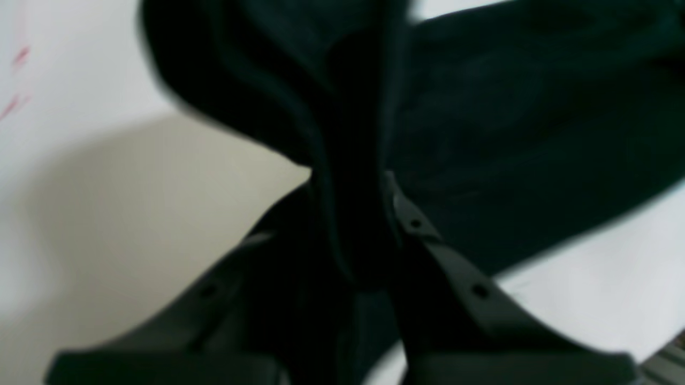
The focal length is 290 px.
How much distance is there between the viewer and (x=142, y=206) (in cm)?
20.5

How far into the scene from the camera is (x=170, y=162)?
207mm

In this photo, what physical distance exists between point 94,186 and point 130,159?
32 mm

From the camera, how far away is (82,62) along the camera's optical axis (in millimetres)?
205

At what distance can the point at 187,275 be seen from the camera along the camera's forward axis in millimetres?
204

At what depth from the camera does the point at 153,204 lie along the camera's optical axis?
8.09 inches

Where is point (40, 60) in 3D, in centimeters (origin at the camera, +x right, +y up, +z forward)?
(-22.2, 9.7, 20.4)

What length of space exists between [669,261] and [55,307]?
47.9 centimetres

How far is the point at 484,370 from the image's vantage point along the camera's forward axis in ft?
0.126

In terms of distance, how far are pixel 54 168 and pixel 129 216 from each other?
63 millimetres

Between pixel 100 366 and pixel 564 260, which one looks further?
pixel 564 260

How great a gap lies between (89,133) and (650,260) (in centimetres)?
44.8

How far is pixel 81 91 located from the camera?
0.672 ft

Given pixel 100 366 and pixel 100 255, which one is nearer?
pixel 100 366

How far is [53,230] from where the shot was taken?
0.664ft

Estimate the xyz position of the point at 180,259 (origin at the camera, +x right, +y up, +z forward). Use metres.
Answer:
(-0.119, -0.045, 0.205)

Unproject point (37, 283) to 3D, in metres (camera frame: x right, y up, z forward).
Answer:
(-0.220, -0.062, 0.201)

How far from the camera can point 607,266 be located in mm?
234

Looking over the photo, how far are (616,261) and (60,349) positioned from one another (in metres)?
0.426

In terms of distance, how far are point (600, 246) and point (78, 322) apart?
1.302 feet

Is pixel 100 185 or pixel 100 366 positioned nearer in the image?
pixel 100 366
